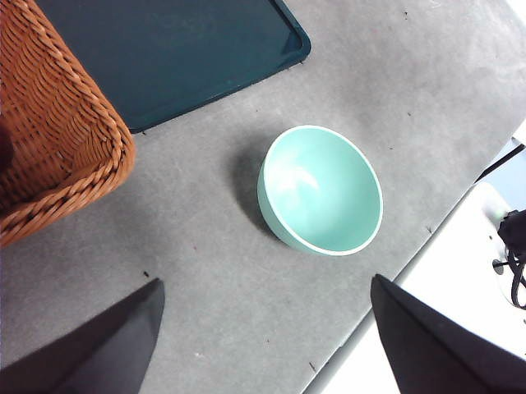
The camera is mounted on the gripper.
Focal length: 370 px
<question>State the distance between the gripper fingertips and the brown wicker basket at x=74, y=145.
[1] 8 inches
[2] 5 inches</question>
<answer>[1] 8 inches</answer>
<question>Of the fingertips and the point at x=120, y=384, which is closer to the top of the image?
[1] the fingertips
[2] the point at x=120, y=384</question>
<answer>[1] the fingertips</answer>
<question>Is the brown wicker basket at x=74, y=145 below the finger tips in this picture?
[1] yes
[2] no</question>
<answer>[2] no</answer>
